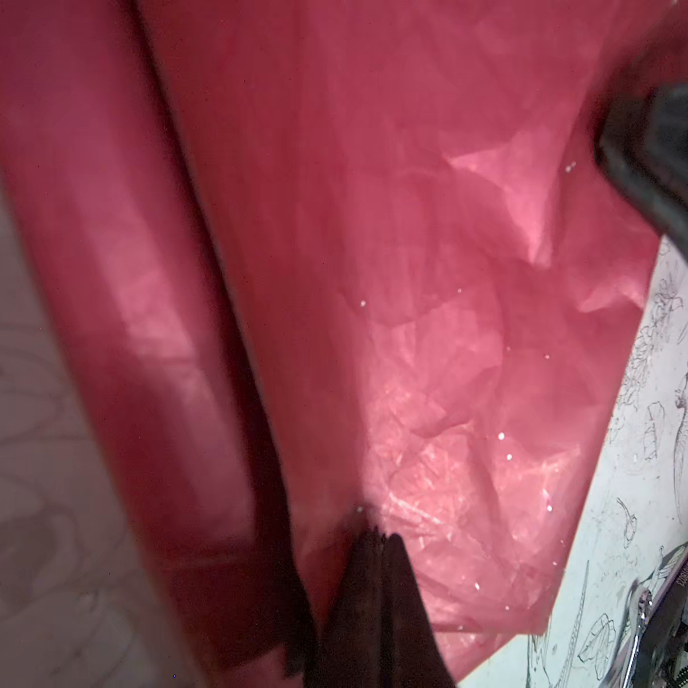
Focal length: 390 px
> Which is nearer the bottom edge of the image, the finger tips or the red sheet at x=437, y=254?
the finger tips
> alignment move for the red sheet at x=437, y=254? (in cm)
right: 1.4cm and up: 6.4cm
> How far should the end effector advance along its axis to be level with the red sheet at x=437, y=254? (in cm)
2.4cm
